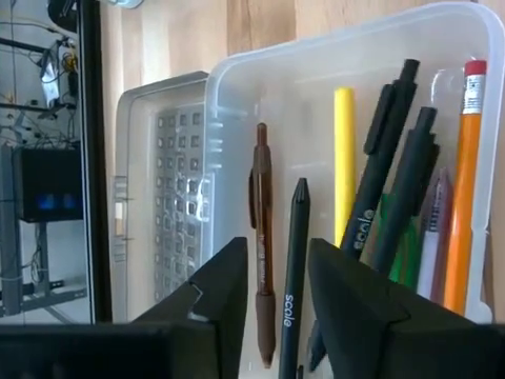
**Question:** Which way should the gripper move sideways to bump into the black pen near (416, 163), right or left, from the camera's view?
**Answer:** right

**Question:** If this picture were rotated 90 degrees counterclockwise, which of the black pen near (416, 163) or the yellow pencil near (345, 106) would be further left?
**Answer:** the yellow pencil

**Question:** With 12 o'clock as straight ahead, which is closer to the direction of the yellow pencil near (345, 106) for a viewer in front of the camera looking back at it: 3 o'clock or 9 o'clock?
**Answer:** 9 o'clock

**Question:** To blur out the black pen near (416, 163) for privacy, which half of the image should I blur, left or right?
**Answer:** right

